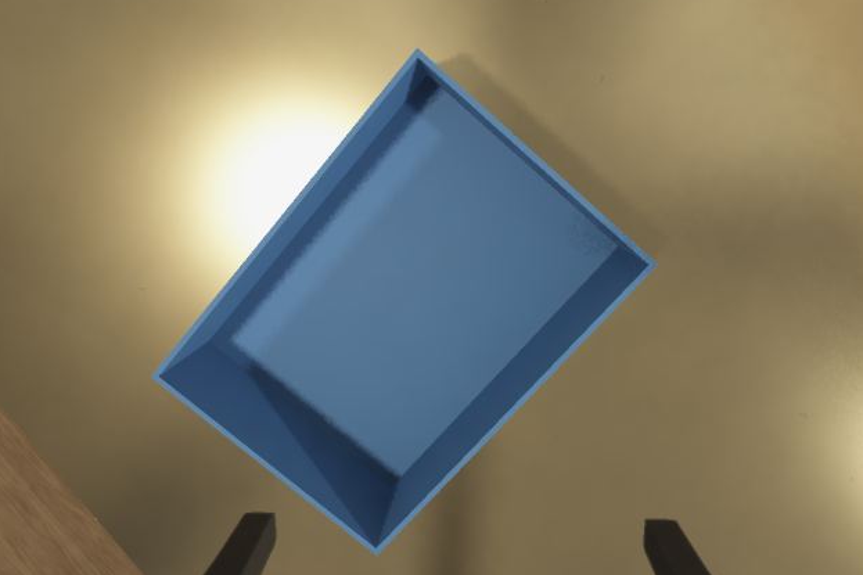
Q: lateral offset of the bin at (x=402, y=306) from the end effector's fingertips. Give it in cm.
left 4.1 cm
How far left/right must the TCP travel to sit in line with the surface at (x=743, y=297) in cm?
right 19.5 cm
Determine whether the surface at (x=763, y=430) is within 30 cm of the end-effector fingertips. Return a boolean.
false
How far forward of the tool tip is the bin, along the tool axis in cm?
30.5 cm
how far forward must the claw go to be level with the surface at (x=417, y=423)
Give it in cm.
30.3 cm
